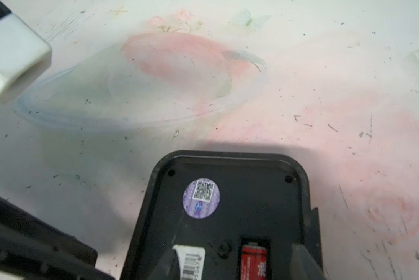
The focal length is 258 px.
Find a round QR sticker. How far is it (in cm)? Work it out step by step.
Location: (202, 196)
Edges: (183, 198), (220, 198)
Size in the image = 220 − 183 = 37 px
Actual size ≈ 2.3 cm
Depth = focal length × actual size / size in the image = 258 × 2.3 / 37 = 16.0 cm
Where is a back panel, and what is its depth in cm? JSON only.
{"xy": [227, 208], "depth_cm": 15.3}
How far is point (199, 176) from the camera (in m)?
0.166
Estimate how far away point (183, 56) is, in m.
0.298
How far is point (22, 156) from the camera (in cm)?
23.9
